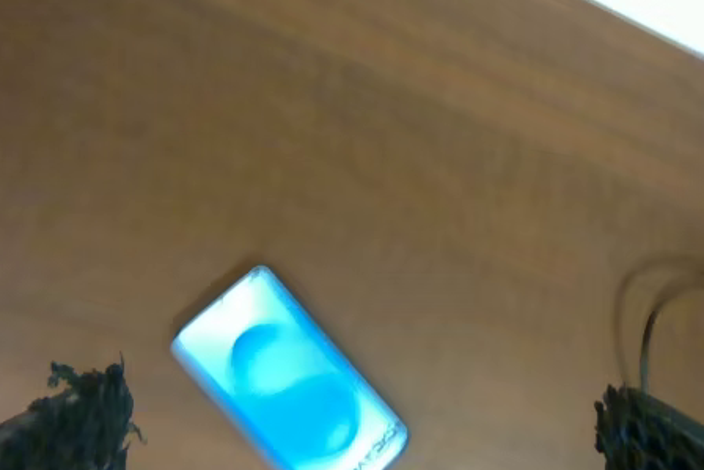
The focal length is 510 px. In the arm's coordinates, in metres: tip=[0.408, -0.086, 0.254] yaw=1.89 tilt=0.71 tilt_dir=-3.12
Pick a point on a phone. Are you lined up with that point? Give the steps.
Phone: pixel (253, 349)
Where the gripper would land if lowered straight down: (277, 360)
Offset right in the image ~ -0.016 m
Offset up in the image ~ 0.007 m
Image right, in the arm's axes = (cos(yaw), sin(yaw)) = (cos(1.89), sin(1.89)) = (-0.314, 0.949)
Image up, in the arm's axes = (-sin(yaw), cos(yaw)) = (-0.949, -0.314)
Move = offset right * image right + offset up * image up = -0.016 * (-0.314, 0.949) + 0.007 * (-0.949, -0.314) = (-0.002, -0.017) m
Goal = tip + move = (0.408, -0.086) + (-0.002, -0.017) = (0.406, -0.103) m
Distance to move = sqrt((-0.002)**2 + (-0.017)**2) = 0.017 m
Lined up (within 0.02 m)? 0.017 < 0.02, so yes
